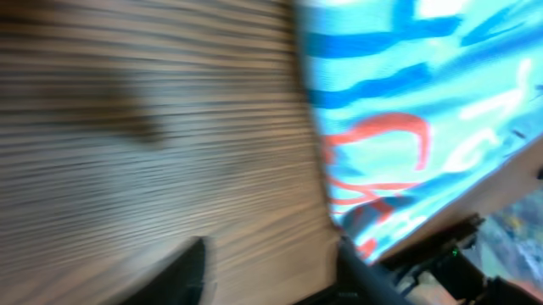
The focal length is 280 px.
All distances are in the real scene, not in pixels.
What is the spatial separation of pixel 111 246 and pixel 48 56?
8.9cm

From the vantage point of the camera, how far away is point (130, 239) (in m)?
0.128

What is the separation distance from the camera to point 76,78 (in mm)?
77

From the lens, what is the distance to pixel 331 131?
133 millimetres

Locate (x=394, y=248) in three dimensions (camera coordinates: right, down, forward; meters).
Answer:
(0.167, 0.131, 0.376)

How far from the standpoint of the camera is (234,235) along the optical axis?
0.552 ft

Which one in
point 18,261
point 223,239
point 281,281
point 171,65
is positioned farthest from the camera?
point 281,281

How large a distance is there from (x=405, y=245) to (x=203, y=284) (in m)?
0.383

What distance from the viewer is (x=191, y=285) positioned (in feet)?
0.259

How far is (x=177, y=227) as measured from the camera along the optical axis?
0.138m

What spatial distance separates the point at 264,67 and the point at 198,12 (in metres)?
0.031

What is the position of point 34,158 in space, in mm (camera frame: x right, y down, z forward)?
(-74, 2, 85)

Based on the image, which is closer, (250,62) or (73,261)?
(250,62)

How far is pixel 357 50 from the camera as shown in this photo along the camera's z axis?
0.107 m

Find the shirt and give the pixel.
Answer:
(407, 101)

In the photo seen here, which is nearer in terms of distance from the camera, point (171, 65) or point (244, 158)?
point (171, 65)

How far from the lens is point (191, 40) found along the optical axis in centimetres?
8.4

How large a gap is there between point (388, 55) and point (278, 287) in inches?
9.12
